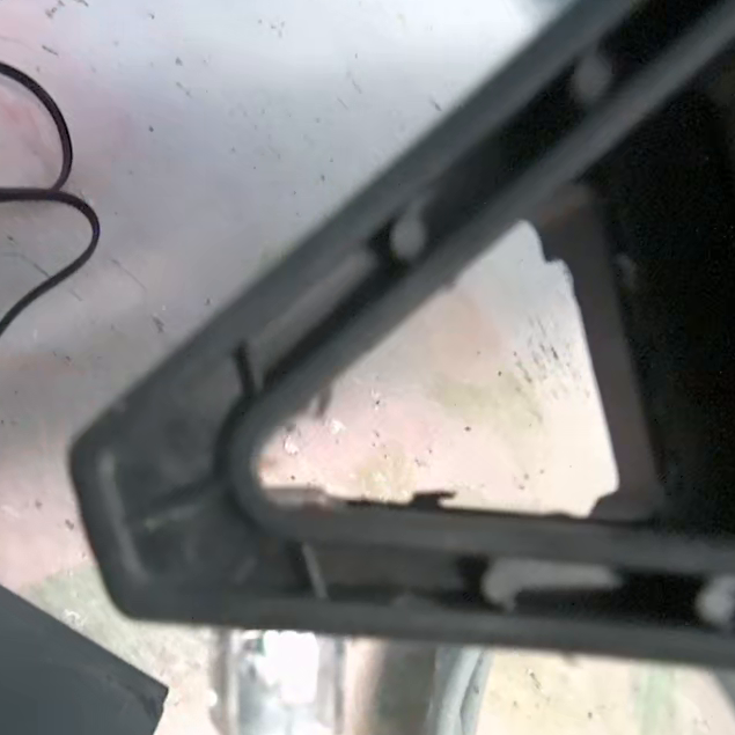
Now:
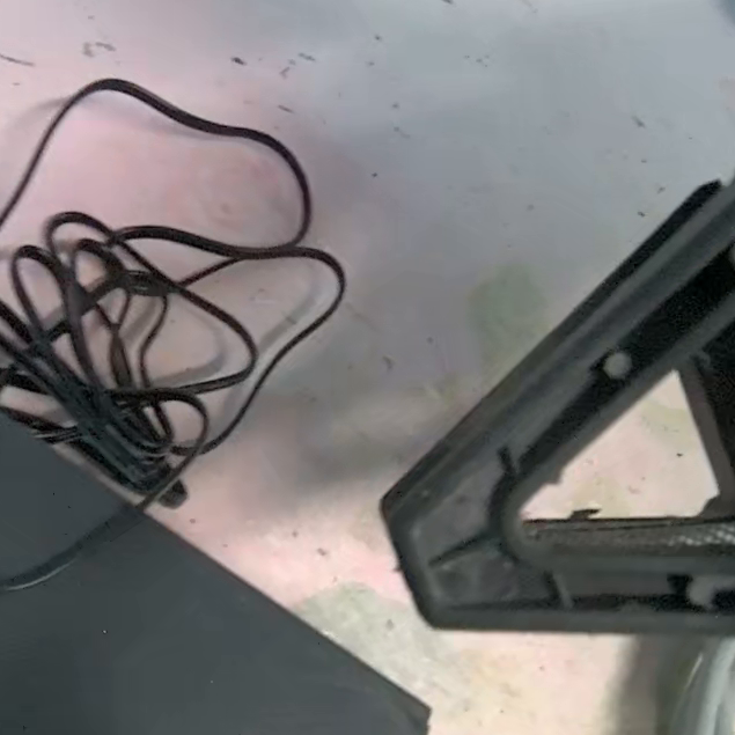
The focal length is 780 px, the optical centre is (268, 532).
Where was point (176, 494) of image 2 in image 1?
out of view
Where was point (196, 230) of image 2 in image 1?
out of view
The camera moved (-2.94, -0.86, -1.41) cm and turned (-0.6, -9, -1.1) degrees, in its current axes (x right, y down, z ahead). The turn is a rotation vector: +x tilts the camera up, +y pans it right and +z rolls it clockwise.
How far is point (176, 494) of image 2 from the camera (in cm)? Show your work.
Same point in image 1: out of view, so can't triangulate
Depth by eye ≈ 17.3 cm
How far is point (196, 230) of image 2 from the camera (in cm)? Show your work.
Same point in image 1: out of view, so can't triangulate
Depth by eye ≈ 21.2 cm
